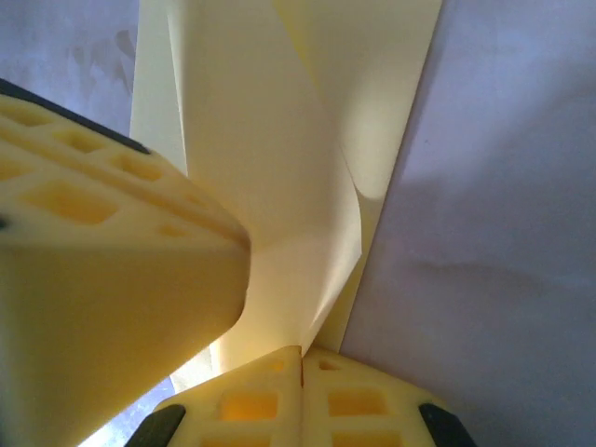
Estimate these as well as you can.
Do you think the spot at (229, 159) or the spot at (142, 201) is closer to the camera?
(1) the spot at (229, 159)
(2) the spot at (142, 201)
2

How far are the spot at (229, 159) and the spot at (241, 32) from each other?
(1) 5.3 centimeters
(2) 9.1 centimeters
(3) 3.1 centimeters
3

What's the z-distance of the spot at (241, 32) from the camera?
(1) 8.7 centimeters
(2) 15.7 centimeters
1

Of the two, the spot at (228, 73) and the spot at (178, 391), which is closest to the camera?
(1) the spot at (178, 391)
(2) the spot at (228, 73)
2

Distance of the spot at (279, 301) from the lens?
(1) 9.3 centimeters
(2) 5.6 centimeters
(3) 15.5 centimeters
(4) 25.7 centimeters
1

